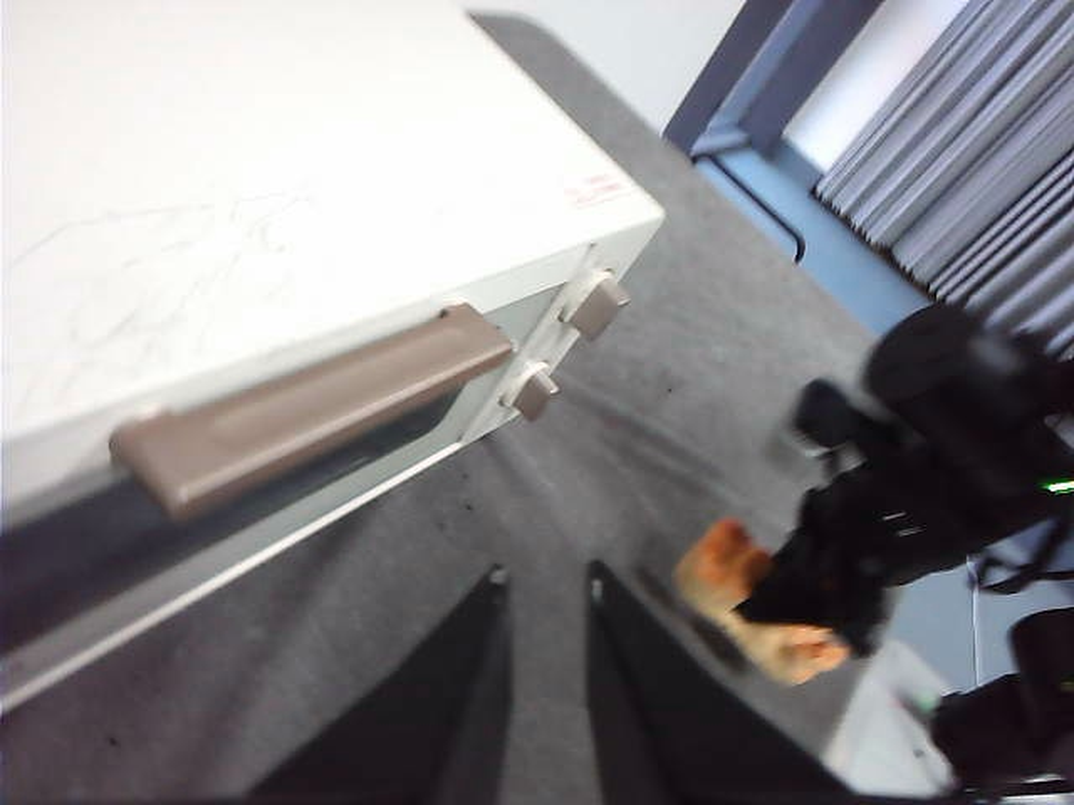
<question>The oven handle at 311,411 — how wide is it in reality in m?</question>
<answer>approx. 0.027 m</answer>
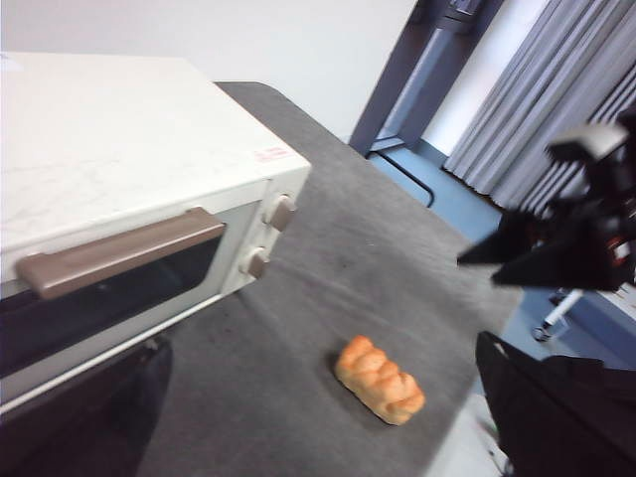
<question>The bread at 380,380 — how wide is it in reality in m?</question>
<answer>approx. 0.060 m</answer>
